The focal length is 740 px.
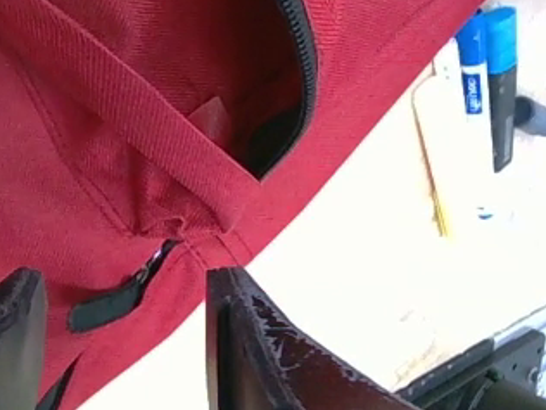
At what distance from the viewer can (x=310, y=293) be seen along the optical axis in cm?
40.5

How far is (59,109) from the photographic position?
0.652 feet

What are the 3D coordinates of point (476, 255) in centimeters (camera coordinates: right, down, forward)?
(13.6, 3.3, 53.6)

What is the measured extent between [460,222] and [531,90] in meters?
0.105

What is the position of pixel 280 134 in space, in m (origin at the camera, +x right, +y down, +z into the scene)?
(0.001, -0.020, 0.210)

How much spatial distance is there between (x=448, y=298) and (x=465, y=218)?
0.057m

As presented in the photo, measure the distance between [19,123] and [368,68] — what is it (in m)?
0.139

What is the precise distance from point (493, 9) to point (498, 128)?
73 millimetres

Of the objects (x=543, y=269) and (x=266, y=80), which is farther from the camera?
(x=543, y=269)

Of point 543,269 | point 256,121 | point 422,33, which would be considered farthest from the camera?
point 543,269

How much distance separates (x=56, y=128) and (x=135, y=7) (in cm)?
4.0

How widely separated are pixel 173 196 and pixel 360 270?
239 mm

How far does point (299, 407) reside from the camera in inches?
3.21

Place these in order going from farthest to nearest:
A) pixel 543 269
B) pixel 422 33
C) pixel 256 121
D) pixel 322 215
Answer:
pixel 543 269
pixel 322 215
pixel 422 33
pixel 256 121

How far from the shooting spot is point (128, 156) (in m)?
0.209

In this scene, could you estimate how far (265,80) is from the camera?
225 mm

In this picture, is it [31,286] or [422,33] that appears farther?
[422,33]

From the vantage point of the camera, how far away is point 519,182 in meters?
0.550

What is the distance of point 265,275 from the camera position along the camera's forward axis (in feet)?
1.226

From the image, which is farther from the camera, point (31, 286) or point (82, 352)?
point (82, 352)

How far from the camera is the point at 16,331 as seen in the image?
109 millimetres

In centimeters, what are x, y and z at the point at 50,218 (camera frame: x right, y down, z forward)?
(-6.5, 0.4, 20.9)

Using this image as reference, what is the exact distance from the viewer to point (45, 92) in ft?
0.639
